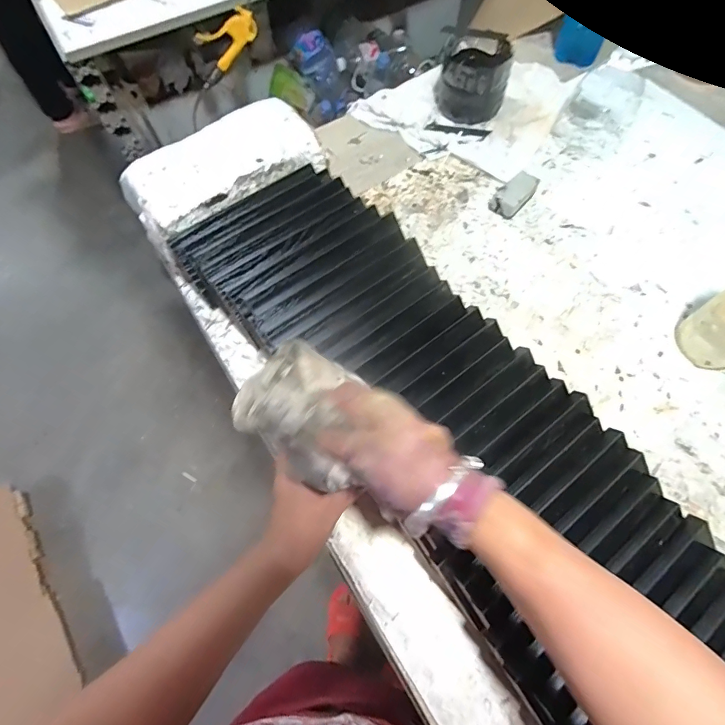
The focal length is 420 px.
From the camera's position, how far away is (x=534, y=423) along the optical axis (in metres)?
0.400

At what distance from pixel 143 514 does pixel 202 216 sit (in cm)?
118.8

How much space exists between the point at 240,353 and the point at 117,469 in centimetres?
119.3

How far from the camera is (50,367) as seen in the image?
1.619 meters

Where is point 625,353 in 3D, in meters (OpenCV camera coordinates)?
(0.322, -0.011, 0.513)

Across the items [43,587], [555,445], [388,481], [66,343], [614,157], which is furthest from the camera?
[66,343]

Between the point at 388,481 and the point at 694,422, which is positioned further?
the point at 694,422

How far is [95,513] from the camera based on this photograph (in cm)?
138.0

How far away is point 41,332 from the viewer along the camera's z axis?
169.3 cm

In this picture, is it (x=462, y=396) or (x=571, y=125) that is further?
(x=571, y=125)

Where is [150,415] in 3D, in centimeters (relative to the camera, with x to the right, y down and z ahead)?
(-76.3, 19.1, 151.3)

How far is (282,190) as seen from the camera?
0.526 metres

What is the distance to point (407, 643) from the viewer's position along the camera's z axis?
0.390 m

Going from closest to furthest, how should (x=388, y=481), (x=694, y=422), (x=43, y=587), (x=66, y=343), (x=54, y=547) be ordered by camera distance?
(x=388, y=481) < (x=694, y=422) < (x=43, y=587) < (x=54, y=547) < (x=66, y=343)

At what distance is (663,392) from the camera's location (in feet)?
1.606

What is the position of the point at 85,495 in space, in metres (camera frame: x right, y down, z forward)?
(-0.930, 0.445, 1.409)

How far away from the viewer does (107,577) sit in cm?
126.0

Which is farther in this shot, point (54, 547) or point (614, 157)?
point (54, 547)

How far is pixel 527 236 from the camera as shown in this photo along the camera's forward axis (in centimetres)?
58.9

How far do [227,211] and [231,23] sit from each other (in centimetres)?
72.2

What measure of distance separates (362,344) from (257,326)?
116 mm

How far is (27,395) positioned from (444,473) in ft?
5.907

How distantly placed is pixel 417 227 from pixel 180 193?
1.020ft
